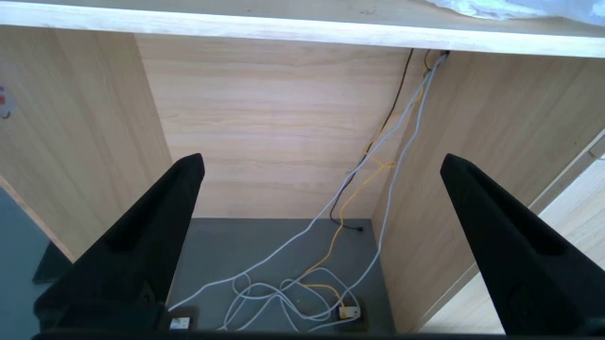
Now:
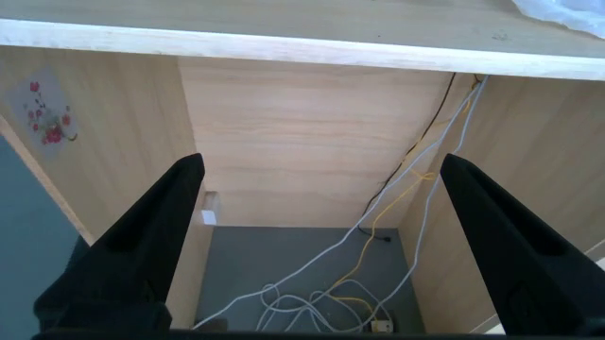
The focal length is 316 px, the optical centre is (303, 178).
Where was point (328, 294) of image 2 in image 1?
[298, 281]
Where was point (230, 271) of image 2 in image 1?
[203, 260]
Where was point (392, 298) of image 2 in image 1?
[361, 286]
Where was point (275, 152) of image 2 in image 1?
[242, 143]
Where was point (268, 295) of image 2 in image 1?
[240, 283]
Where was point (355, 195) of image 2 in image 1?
[325, 186]
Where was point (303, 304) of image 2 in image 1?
[274, 291]
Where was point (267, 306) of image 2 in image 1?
[238, 293]
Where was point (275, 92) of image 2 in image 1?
[236, 83]
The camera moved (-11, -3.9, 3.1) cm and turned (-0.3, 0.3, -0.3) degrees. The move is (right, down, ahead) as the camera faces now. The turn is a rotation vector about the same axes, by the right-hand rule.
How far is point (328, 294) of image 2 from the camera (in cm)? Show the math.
Same point in image 1: (298, 281)
Lens distortion: small
Corrected for the turn = (298, 281) rotated by (0.3, -0.3, 0.3) degrees = (296, 279)
Shift in x = 296 − 328 = -32 px
Pixels from centre = 296 − 303 = -7 px
Depth = (focal length × move right − pixels from centre × move ahead) / shift = (316 × (-11) − (-7) × 3.1) / (-32) = (-3476 − (-21.7)) / (-32) = -3454.3 / (-32) = 107.9 cm
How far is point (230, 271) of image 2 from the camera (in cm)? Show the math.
Same point in image 1: (203, 260)
Lens distortion: small
Corrected for the turn = (203, 260) rotated by (0.3, -0.3, 0.3) degrees = (201, 258)
Shift in x = 201 − 230 = -29 px
Pixels from centre = 201 − 303 = -102 px
Depth = (focal length × move right − pixels from centre × move ahead) / shift = (316 × (-11) − (-102) × 3.1) / (-29) = (-3476 − (-316.2)) / (-29) = -3159.8 / (-29) = 109.0 cm
